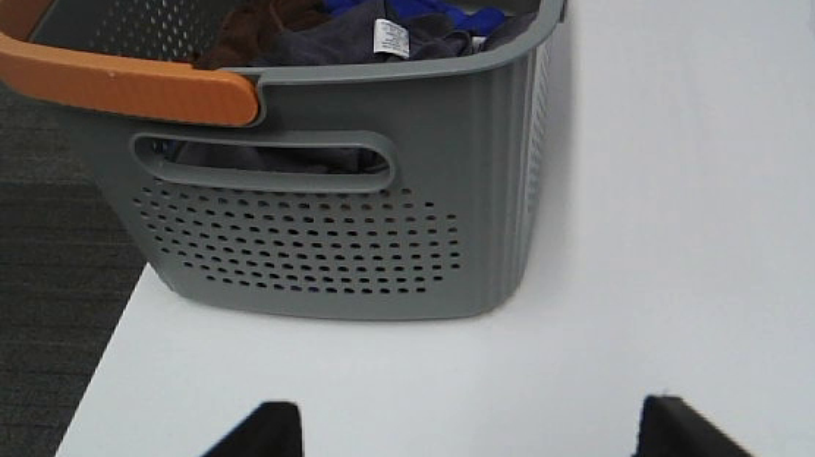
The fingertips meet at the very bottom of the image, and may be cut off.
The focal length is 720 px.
Left or right: which way must the jaws travel to line up with the grey perforated plastic basket at pixel x=425, y=238? Tell me briefly. Left!
Tell me how much farther the gripper must advance to line up with the grey perforated plastic basket at pixel x=425, y=238. I need it in meters. Tell me briefly. About 0.248m, forward only.
